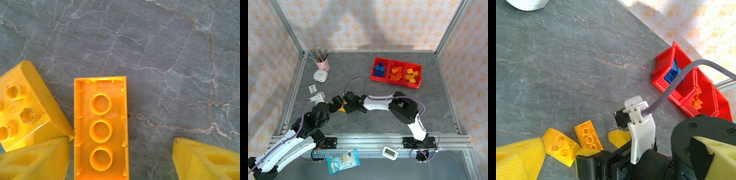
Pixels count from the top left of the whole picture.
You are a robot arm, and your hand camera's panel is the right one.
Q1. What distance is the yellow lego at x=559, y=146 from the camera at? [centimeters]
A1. approximately 22.1 cm

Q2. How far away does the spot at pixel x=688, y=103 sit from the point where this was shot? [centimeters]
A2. approximately 45.9 cm

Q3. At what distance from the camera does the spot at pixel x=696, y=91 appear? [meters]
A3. approximately 0.449 m

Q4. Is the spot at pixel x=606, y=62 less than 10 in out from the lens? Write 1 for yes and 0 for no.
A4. 0

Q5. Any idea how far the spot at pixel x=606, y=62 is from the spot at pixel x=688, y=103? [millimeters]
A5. approximately 288 mm

